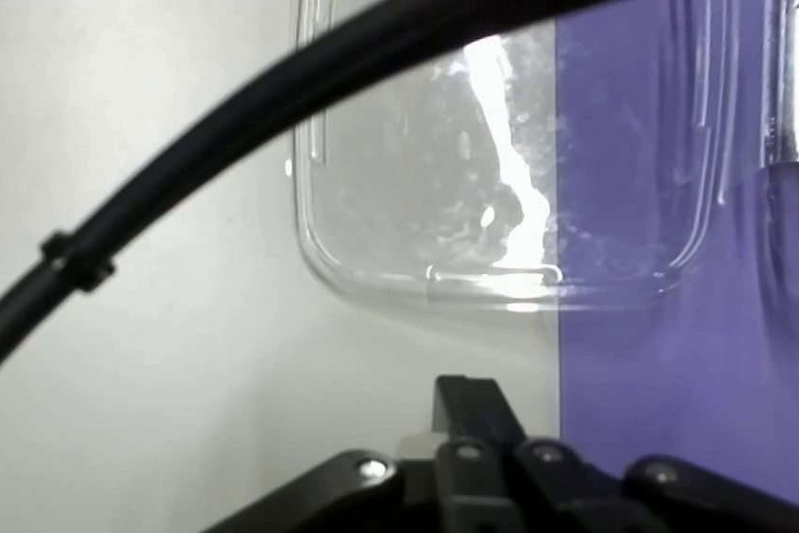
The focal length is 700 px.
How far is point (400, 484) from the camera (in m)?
0.122
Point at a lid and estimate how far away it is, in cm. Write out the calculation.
Position in the image: (481, 203)
Endpoints: (294, 167), (718, 150)
Size in pixels = sqrt((718 - 294)**2 + (167 - 150)**2) = 424 px
Real size ~ 15.9 cm
Distance from the camera = focal length * real size / size in pixels = 700 * 15.9 / 424 = 26.2 cm
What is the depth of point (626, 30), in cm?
25.9
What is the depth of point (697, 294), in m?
0.258
